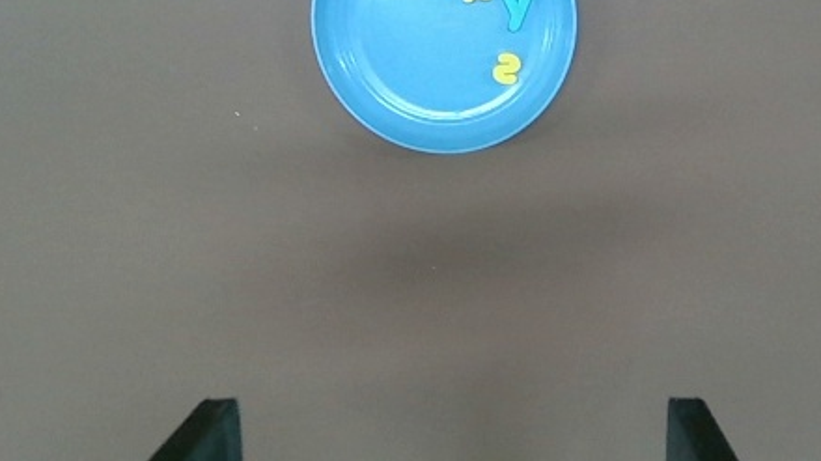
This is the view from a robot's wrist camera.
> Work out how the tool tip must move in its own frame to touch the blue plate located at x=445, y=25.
0.034 meters left / 0.116 meters up / 0.403 meters forward
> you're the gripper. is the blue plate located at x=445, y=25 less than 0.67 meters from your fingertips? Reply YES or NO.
YES
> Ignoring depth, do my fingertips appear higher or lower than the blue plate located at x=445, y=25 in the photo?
lower
